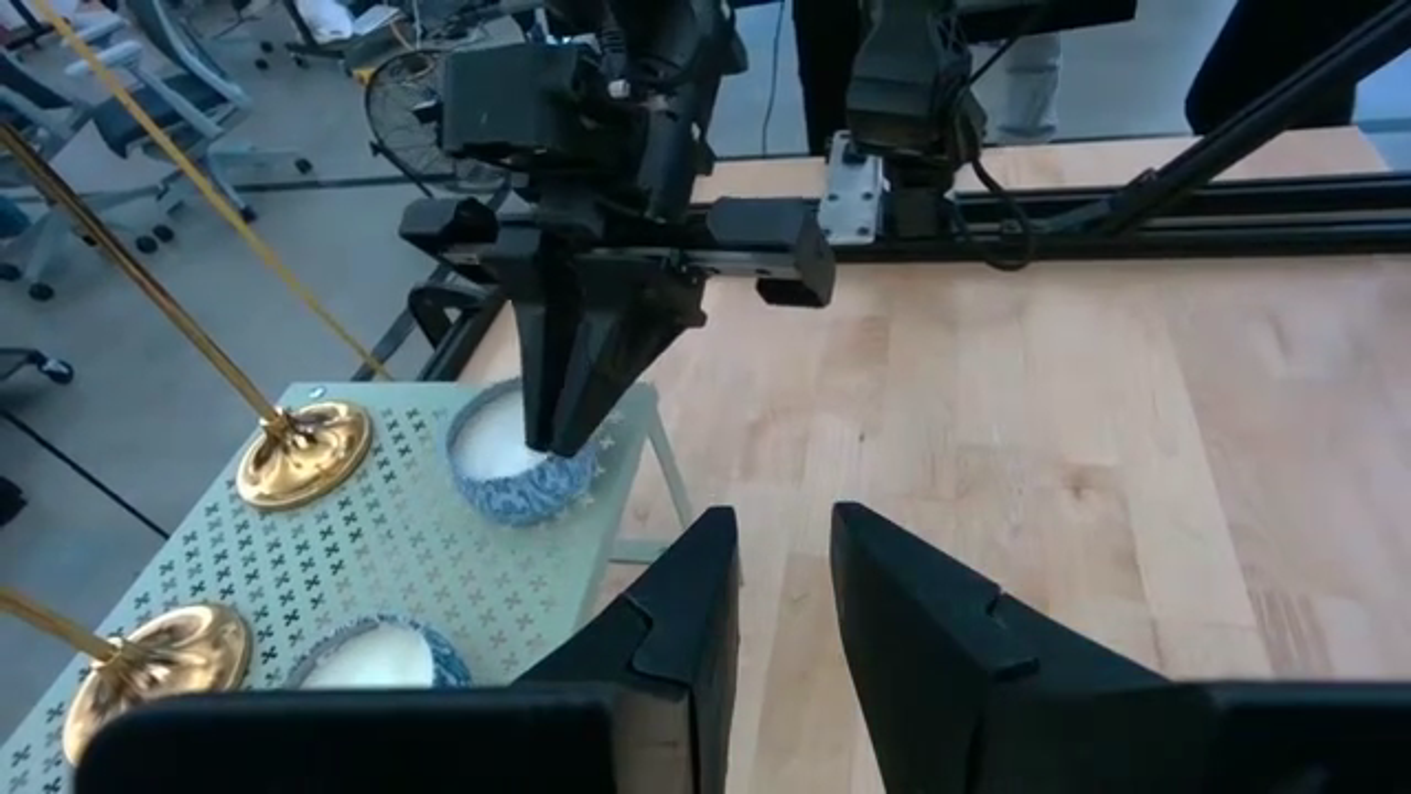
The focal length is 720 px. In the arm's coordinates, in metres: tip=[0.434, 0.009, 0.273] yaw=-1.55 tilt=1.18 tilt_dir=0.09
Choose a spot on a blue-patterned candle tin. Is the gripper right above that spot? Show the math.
Blue-patterned candle tin: at (521, 499)
Spot straight below the gripper: below the image
Offset right in the image ≈ -0.104 m
Offset up in the image ≈ 0.111 m
Image right, in the arm's axes = (cos(yaw), sin(yaw)) = (cos(-1.55), sin(-1.55)) = (0.021, -1.000)
Image up, in the arm's axes = (-sin(yaw), cos(yaw)) = (1.000, 0.021)
Move = offset right × image right + offset up × image up = -0.104 × (0.021, -1.000) + 0.111 × (1.000, 0.021) = (0.109, 0.106) m
Goal = tip + move = (0.434, 0.009) + (0.109, 0.106) = (0.543, 0.115) m
Length of the move = √(0.109² + 0.106²) = 0.152 m
Lined up (within 0.02 m)? 0.152 ≥ 0.02, so no
